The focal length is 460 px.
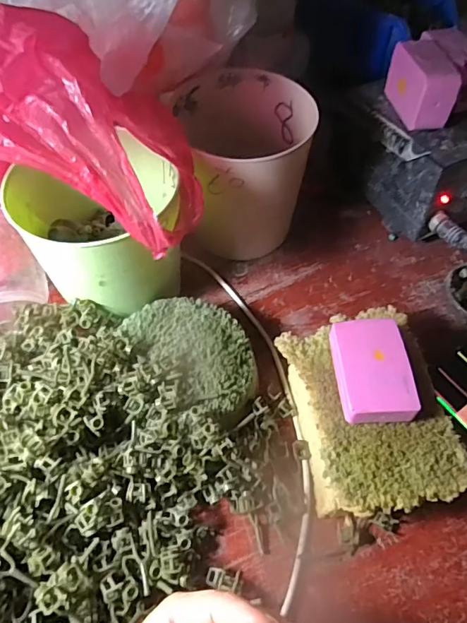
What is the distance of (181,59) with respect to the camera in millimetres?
329

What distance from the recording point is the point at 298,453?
0.316 metres

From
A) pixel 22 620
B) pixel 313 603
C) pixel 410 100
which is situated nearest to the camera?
pixel 22 620

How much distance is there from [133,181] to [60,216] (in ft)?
0.358

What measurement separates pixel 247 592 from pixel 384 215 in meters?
0.337

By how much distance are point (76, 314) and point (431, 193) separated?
0.966ft

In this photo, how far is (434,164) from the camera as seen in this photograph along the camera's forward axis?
362 millimetres

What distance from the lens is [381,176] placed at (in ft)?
1.377

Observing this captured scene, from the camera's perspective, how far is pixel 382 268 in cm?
41.4

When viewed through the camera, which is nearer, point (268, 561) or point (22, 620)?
point (22, 620)

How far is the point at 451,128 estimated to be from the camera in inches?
15.27

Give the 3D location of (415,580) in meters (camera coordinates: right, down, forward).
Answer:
(0.111, 0.164, 0.280)

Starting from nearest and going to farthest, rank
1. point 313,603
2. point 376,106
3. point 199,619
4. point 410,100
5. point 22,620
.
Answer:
1. point 199,619
2. point 22,620
3. point 313,603
4. point 410,100
5. point 376,106

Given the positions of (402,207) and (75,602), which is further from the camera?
(402,207)

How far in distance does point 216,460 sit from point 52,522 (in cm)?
9.8

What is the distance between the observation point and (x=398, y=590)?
276mm

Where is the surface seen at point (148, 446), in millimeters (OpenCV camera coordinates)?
(-52, 83, 282)

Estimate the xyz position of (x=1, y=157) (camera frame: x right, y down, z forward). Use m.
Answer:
(-0.120, -0.080, 0.237)

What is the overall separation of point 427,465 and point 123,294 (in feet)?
0.749

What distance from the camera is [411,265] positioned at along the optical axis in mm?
417

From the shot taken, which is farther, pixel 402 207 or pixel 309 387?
pixel 402 207

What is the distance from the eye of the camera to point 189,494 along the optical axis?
11.25 inches

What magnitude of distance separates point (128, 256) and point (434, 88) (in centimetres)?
27.1
